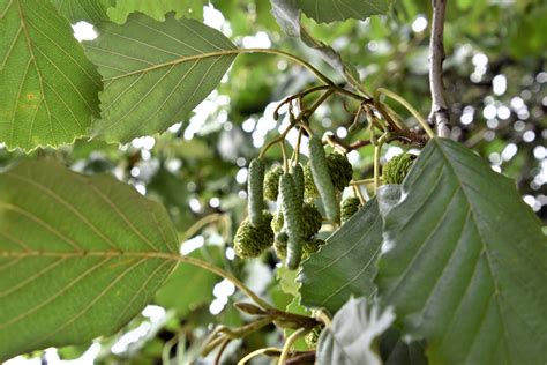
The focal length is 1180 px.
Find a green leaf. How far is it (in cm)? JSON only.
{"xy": [155, 73], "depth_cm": 41.7}
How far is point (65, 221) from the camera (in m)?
0.323
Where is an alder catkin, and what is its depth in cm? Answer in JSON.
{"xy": [323, 179], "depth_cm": 35.5}
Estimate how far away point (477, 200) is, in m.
0.320
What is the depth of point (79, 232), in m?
0.327
